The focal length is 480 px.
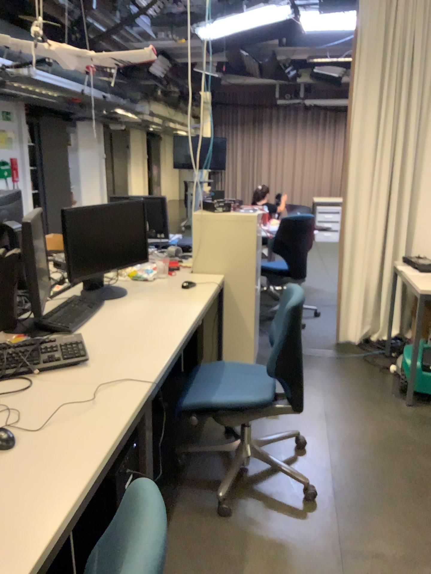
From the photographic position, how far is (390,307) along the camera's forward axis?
3.75m

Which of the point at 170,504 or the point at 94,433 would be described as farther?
the point at 170,504

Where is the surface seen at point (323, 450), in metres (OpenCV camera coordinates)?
(0.55, 0.85, 2.47)

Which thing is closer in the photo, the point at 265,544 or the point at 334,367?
the point at 265,544

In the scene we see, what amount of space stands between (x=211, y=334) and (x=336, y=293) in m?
1.31

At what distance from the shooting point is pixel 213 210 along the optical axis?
3141mm

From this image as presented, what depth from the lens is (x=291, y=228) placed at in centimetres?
415

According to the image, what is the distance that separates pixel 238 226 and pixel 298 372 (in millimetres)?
1174

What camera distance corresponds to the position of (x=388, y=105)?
346 cm

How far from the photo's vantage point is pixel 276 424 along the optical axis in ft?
8.64

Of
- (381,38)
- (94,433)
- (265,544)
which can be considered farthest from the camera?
(381,38)

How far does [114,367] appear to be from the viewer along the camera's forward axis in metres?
1.70

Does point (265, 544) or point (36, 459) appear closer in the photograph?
point (36, 459)

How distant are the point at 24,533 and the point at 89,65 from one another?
9.33 ft

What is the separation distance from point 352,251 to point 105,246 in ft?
6.71

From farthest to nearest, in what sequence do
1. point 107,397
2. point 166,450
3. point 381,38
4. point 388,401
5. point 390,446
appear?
point 381,38, point 388,401, point 390,446, point 166,450, point 107,397

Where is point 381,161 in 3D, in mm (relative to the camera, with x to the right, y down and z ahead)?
(1218, -914, 3557)

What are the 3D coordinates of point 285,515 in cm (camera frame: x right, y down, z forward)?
(29, 97, 203)

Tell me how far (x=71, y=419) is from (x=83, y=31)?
2.93m

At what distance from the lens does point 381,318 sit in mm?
3787

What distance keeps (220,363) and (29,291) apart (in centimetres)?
106

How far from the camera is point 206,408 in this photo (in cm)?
207

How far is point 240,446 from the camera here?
227 cm
